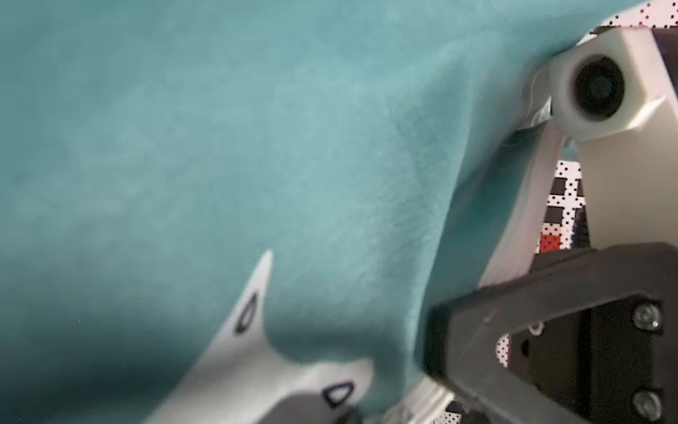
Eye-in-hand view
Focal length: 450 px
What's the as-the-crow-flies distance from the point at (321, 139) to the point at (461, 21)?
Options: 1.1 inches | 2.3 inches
1.1 inches
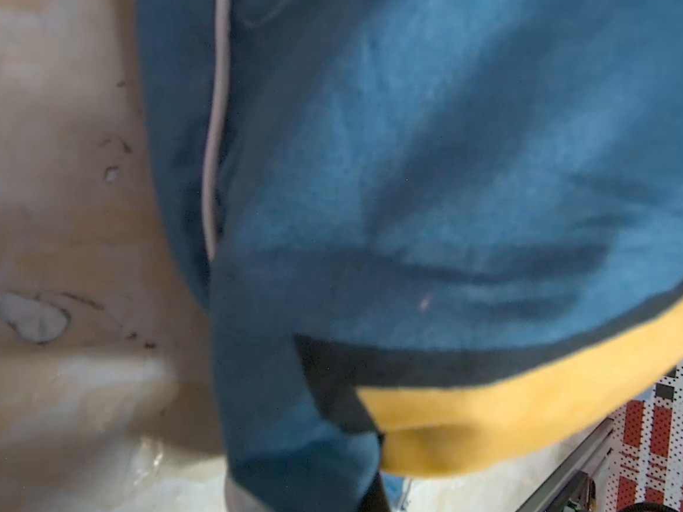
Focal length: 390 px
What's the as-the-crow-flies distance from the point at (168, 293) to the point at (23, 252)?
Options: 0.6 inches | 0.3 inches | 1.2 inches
1.2 inches
